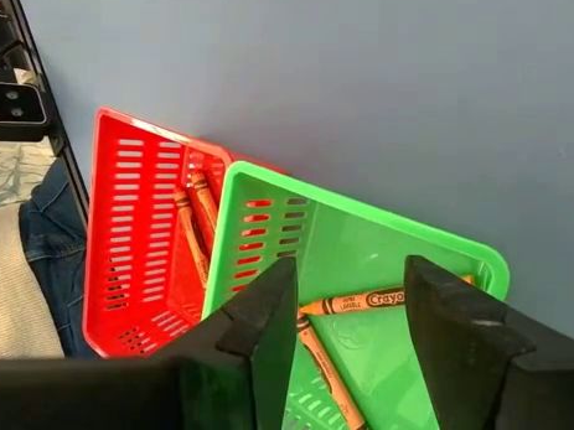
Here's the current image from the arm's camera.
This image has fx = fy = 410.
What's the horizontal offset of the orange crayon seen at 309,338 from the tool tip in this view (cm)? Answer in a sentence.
Compared with the fingertips, the orange crayon seen at 309,338 sits off to the side by 1.5 centimetres to the left.
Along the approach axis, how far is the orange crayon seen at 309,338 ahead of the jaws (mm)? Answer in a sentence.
Along the gripper's pointing direction, the orange crayon seen at 309,338 lies ahead of the fingertips by 78 millimetres.
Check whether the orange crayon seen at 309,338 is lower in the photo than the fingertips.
Yes.
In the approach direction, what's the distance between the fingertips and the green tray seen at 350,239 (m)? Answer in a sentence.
Looking down the gripper's axis, the fingertips are behind the green tray seen at 350,239 by 0.088 metres.
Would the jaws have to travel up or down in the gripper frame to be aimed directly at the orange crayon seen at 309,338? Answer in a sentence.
For pointing at the orange crayon seen at 309,338, the required vertical shift in the tool frame is down.
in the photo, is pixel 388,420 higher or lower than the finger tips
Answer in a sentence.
Pixel 388,420 is lower in the photo.
